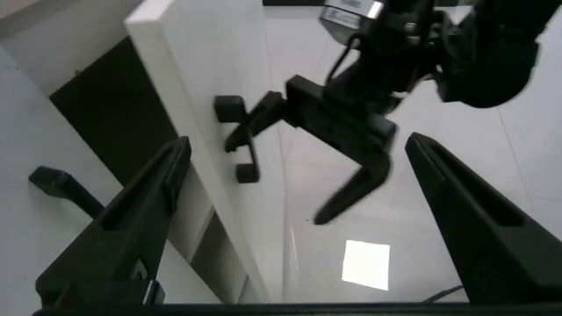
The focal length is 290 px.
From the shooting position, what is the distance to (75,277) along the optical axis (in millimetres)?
65

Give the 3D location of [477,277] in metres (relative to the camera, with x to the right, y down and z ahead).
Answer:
(0.058, 0.034, 0.082)

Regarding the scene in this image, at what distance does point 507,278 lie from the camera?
70 mm

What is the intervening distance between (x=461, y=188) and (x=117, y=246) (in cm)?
10.3

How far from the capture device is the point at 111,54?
257 mm

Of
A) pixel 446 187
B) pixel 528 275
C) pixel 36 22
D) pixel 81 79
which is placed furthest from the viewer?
pixel 81 79

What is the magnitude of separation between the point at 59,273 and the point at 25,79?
19.1 centimetres

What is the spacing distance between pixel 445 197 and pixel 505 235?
0.03 metres

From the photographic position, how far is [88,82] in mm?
239

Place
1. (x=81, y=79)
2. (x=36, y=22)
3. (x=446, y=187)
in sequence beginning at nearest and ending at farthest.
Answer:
(x=446, y=187) → (x=36, y=22) → (x=81, y=79)

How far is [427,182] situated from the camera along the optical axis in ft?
0.36

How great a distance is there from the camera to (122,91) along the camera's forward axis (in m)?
0.27

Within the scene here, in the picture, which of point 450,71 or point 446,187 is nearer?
point 446,187

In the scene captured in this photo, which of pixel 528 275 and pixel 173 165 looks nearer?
pixel 528 275

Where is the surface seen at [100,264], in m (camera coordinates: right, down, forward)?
(-0.043, 0.025, 0.068)

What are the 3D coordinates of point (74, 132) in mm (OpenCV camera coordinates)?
(-167, -23, 231)

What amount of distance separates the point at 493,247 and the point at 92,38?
29.3cm

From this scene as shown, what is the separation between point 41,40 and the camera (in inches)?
7.61

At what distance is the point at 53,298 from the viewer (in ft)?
0.21

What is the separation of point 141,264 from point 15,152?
0.18 m

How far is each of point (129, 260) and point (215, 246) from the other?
0.46m

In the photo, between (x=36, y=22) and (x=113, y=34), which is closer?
(x=36, y=22)

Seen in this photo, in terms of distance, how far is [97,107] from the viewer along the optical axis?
0.820 ft
